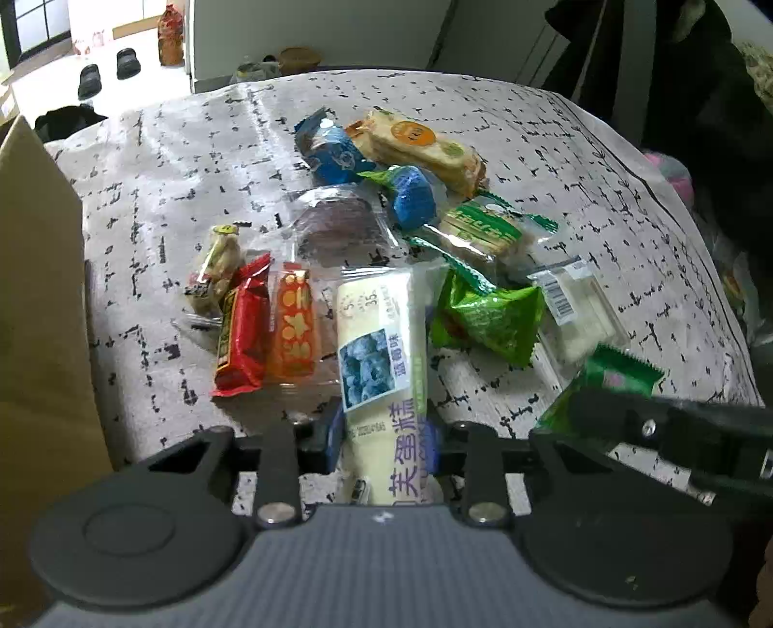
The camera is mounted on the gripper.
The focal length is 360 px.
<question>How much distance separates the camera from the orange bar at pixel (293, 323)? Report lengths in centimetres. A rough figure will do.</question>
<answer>I'd estimate 15 cm.</answer>
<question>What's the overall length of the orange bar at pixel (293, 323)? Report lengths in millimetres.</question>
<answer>around 52 mm</answer>
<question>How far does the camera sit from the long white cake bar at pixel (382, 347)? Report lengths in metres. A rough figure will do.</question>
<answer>Around 0.14 m.</answer>
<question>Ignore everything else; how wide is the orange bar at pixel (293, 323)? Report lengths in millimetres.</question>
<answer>19 mm wide.</answer>
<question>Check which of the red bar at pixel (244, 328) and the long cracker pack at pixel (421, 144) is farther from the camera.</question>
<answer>It would be the long cracker pack.</answer>
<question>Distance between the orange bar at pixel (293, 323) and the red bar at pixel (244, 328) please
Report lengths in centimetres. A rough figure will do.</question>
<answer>2 cm</answer>
